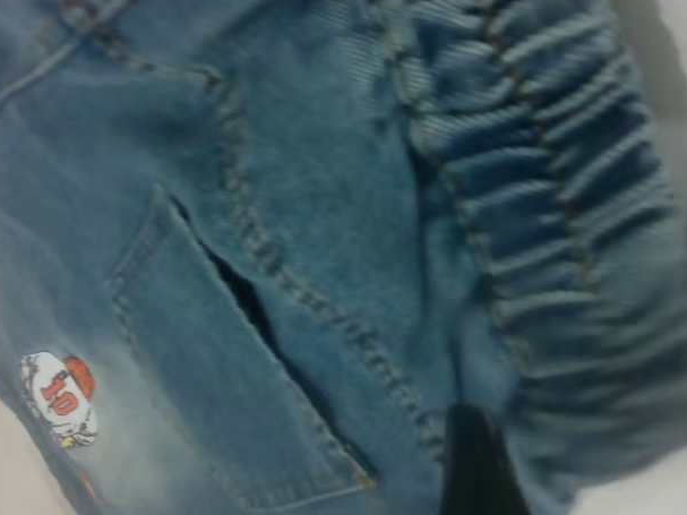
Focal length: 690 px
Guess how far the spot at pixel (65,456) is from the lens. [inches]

Around 17.2 in.

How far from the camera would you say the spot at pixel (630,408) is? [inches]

Roughly 5.1 in from the viewpoint.

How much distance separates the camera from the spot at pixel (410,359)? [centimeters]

About 17.9 cm from the camera.

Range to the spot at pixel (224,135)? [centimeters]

The spot at pixel (224,135) sits about 19.5 cm away.

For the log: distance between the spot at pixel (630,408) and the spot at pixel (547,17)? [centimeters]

About 7.3 cm apart.

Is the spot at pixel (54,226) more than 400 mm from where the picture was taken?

No

